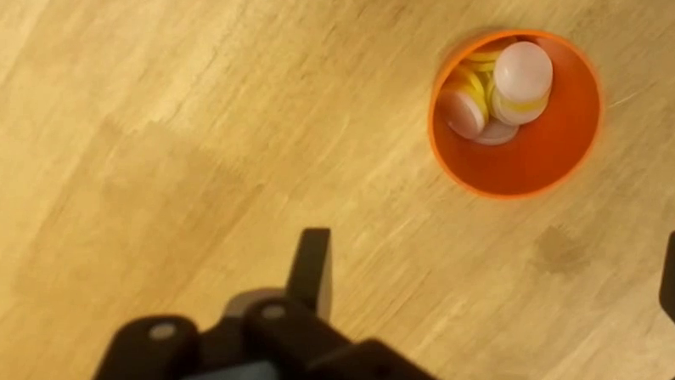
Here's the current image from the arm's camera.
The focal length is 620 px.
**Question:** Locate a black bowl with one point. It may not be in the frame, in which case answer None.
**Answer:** None

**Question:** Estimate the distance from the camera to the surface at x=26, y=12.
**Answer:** 349 mm.

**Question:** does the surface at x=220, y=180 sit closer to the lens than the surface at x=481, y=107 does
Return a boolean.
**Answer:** False

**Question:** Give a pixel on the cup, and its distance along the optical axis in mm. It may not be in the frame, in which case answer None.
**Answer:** x=559, y=150, 292 mm

